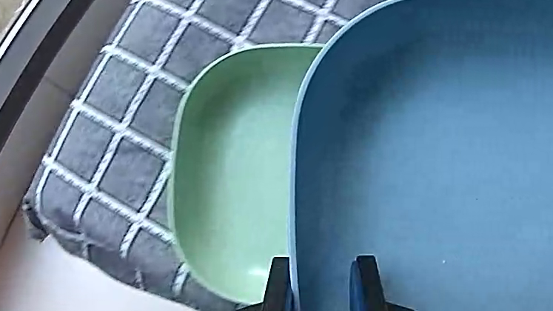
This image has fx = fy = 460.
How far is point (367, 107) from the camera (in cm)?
13.4
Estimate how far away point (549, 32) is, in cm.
13.6
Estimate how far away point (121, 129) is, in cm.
26.1
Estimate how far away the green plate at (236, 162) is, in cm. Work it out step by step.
Real span ≈ 13.4 cm
Edge pixels: (212, 292), (255, 46)
Span in the image = sqrt((255 - 212)^2 + (292 - 46)^2) = 250 px
Distance = focal length * real span / span in the image = 460 * 13.4 / 250 = 24.7 cm
